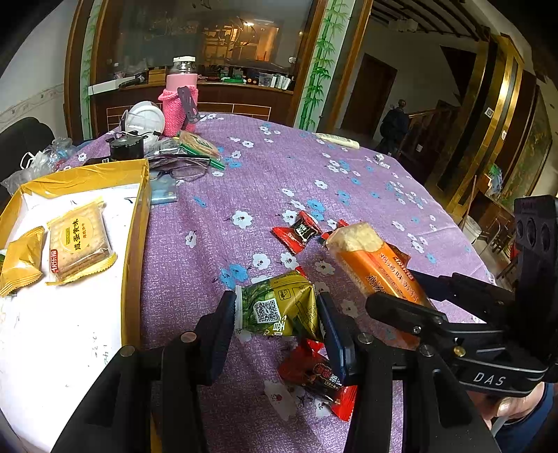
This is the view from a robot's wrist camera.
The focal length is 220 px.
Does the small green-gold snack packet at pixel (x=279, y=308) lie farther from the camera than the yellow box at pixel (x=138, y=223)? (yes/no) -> No.
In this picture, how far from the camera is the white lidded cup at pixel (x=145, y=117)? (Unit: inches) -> 11.8 in.
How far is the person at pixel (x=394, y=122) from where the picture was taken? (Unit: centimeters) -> 235.8 cm.
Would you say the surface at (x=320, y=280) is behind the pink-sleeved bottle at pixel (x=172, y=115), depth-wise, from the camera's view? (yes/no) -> No.
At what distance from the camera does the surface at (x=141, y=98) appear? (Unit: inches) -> 31.4 in.
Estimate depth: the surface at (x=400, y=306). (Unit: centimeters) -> 10.7 cm.
